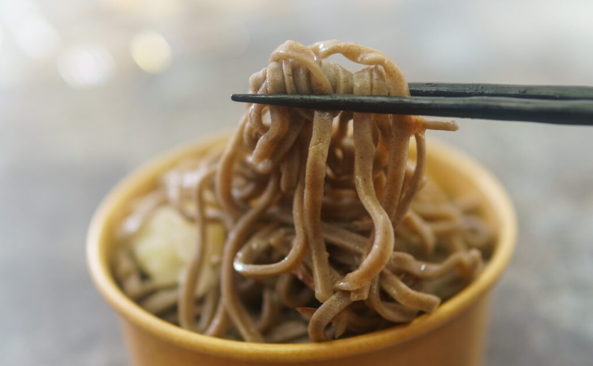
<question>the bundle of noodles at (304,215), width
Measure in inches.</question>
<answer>4.8 inches</answer>
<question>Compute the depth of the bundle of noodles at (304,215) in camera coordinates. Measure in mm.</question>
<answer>246 millimeters</answer>
